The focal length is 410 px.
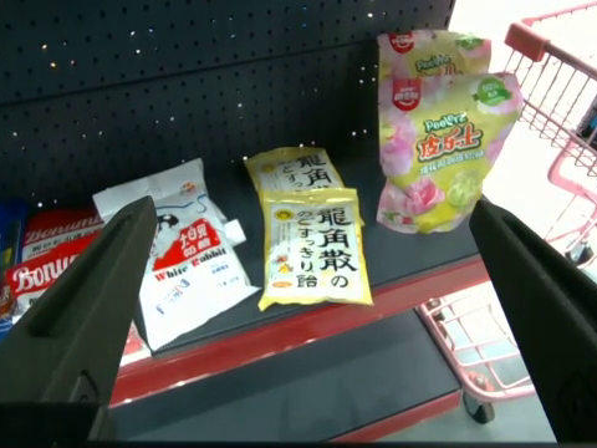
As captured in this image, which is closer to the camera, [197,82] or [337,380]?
[197,82]

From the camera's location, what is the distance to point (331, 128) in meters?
0.690

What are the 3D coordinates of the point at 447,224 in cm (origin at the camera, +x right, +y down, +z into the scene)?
(20.3, 0.1, 57.2)

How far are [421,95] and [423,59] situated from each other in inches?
5.41

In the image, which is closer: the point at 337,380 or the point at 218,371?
the point at 218,371

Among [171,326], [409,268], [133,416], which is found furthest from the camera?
[133,416]

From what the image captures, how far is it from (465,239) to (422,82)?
0.221 meters

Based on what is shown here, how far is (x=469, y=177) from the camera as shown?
21.11 inches

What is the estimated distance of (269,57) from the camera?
1.885 ft

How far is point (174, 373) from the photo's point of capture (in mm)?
452

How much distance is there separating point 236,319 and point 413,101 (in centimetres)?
32.7

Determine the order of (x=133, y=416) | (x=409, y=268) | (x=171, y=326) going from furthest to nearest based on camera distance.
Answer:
(x=133, y=416) → (x=409, y=268) → (x=171, y=326)

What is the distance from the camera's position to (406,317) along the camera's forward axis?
0.920 metres

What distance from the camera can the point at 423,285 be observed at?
21.13 inches

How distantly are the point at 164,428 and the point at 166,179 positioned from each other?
492 mm

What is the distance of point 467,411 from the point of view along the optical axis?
2.911 feet

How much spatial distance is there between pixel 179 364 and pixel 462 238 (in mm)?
401

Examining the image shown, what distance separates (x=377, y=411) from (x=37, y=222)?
679mm

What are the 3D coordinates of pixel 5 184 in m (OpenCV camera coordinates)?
(-0.405, -0.054, 0.549)

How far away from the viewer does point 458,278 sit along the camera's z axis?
1.818ft

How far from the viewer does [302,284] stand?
1.583ft

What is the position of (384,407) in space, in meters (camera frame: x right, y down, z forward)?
(0.167, 0.359, 0.801)

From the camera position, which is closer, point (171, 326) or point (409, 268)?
point (171, 326)
